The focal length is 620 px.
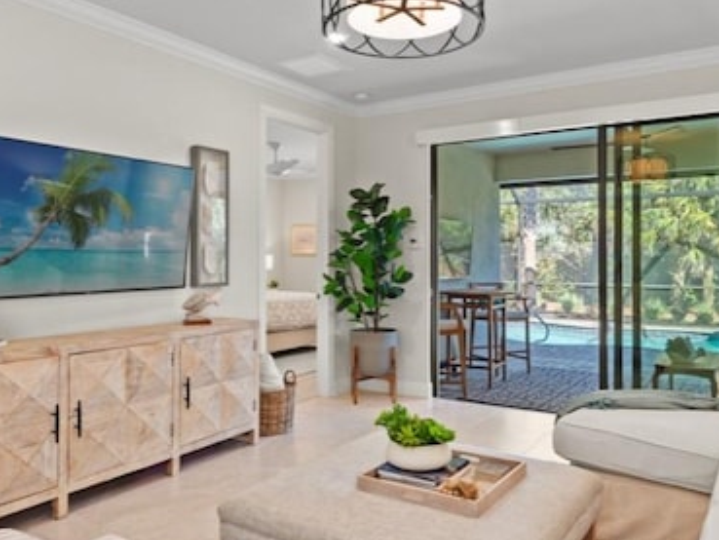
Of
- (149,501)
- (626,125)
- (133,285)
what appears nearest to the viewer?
(149,501)

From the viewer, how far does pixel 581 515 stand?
210cm

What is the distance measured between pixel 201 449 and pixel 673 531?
108 inches

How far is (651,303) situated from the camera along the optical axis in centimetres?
458

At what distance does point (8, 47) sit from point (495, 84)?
11.3ft

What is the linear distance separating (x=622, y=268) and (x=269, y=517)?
3.63 meters

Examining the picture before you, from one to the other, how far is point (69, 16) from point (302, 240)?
6.87 meters

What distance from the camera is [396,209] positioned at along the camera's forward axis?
564 cm

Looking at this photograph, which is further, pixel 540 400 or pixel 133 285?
pixel 540 400

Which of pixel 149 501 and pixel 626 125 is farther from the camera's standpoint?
pixel 626 125

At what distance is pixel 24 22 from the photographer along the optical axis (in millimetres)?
3309

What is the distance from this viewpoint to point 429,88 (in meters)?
5.21

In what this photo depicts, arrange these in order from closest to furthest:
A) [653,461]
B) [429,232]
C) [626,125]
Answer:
[653,461] < [626,125] < [429,232]

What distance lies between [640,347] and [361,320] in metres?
2.32

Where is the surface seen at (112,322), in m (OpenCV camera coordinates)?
(-1.49, 0.32, 3.74)

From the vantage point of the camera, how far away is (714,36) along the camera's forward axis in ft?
12.8

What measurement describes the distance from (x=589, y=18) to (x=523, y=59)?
0.78 meters

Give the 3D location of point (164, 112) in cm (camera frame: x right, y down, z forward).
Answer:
(-127, -103, 406)

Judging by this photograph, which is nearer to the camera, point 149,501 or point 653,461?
point 653,461

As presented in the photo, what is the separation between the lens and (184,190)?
162 inches

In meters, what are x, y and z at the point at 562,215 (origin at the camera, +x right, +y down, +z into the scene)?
(2.82, -0.76, 8.53)

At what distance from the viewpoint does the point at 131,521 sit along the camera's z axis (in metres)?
2.97
